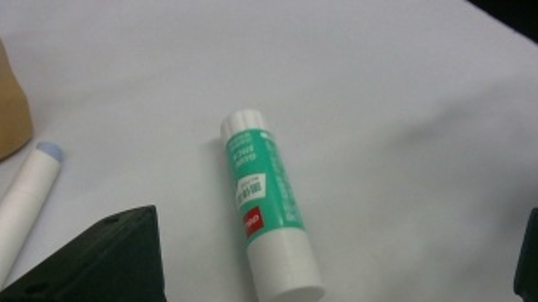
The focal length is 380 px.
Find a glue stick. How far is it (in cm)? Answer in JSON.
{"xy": [287, 278], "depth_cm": 13.6}
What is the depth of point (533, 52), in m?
0.361
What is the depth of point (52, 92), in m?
0.195
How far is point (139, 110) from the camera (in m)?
0.202
